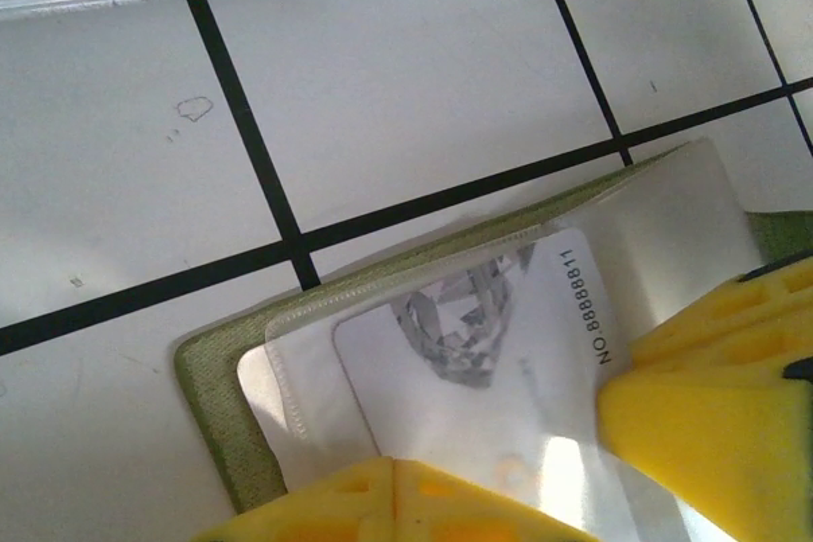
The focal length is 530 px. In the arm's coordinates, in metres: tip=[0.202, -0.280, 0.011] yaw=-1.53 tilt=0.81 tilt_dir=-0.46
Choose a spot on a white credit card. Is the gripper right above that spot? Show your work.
White credit card: at (489, 358)
Spot straight below the gripper: (375, 485)
Offset right in the picture ≈ 0.017 m
Offset up in the picture ≈ 0.022 m
Picture right, in the arm's axes = (cos(yaw), sin(yaw)) = (cos(-1.53), sin(-1.53)) = (0.041, -0.999)
Picture up, in the arm's axes = (-sin(yaw), cos(yaw)) = (0.999, 0.041)
Move = offset right × picture right + offset up × picture up = 0.017 × (0.041, -0.999) + 0.022 × (0.999, 0.041) = (0.023, -0.016) m
Target = tip + move = (0.202, -0.280) + (0.023, -0.016) = (0.225, -0.296) m
Distance to move = √(0.023² + (-0.016)²) = 0.028 m
Lined up (within 0.02 m)? 0.028 ≥ 0.02, so no
